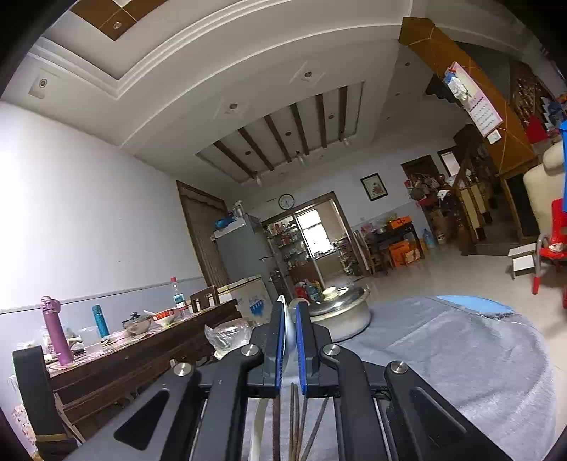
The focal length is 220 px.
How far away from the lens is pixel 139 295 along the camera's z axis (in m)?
1.543

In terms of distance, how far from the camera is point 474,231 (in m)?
2.163

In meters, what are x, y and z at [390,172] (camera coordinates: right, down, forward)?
(2.365, -1.787, 4.365)

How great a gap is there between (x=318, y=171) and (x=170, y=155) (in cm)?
329.0

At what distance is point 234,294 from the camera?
1.918m

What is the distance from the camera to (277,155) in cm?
373.0

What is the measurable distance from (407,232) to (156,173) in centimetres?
428.2

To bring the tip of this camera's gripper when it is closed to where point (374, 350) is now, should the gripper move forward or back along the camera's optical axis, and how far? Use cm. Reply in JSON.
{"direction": "forward", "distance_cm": 29.8}

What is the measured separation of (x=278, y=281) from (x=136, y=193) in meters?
2.365

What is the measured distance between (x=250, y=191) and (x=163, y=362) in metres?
4.474

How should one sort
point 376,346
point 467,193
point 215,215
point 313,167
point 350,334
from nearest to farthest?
point 376,346 < point 350,334 < point 467,193 < point 215,215 < point 313,167

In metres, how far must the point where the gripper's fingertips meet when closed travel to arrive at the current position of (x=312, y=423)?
0.276

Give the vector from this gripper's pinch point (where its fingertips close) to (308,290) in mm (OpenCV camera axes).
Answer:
(425, 778, 4214)

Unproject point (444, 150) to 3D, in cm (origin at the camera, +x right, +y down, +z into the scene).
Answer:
(399.1, -253.5, 401.2)

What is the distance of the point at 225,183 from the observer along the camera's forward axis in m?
3.822

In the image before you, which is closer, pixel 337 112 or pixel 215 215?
pixel 337 112

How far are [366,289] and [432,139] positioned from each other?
5639mm

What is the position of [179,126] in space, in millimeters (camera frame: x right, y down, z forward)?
(-1202, -1387, 1929)

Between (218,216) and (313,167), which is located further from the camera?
(313,167)

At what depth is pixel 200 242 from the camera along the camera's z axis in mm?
2871

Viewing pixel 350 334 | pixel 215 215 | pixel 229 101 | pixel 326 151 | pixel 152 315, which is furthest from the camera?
pixel 326 151

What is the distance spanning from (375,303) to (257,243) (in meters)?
1.827

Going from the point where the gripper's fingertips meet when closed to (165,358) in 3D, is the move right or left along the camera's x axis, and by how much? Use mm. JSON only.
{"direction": "left", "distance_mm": 378}

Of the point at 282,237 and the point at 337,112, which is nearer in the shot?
the point at 337,112

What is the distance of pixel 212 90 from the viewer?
1661 mm

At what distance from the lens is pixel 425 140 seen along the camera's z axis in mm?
4090

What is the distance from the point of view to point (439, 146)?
13.212 feet
